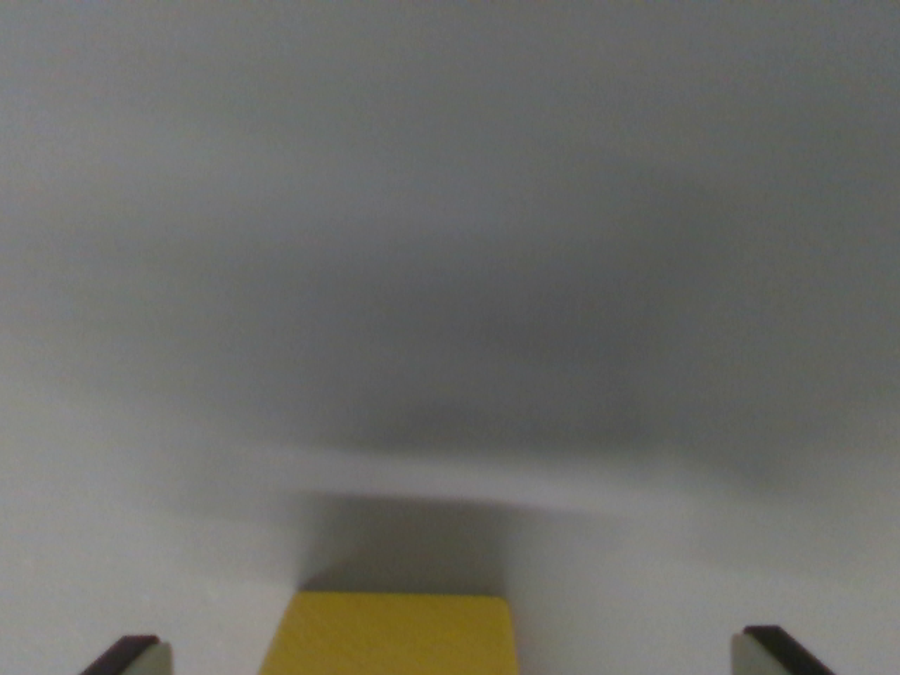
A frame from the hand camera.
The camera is 171 mm above the table.
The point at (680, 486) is 0 mm above the table.
